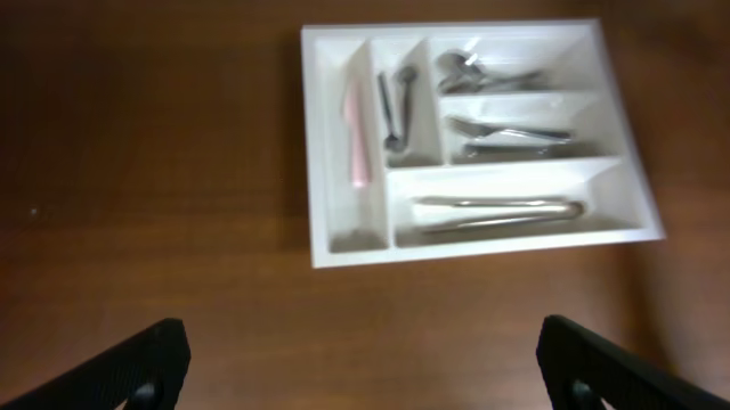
Prompt: What's the depth of point (90, 187) in this frame? (in millimeters)
Response: 474

Prompt: Does point (269, 302) lie beyond 300 mm of the camera? Answer yes or no.
Response: yes

Prompt: How far off is point (683, 181) from whoever took this picture? (in millimeters)
Response: 539

Prompt: Range to point (633, 150)? (in millimeters)
Response: 495

Prompt: the depth at point (55, 106)? (in millimeters)
Response: 500

Prompt: What distance is point (581, 277) from the camera at? (in millimeters)
Response: 490

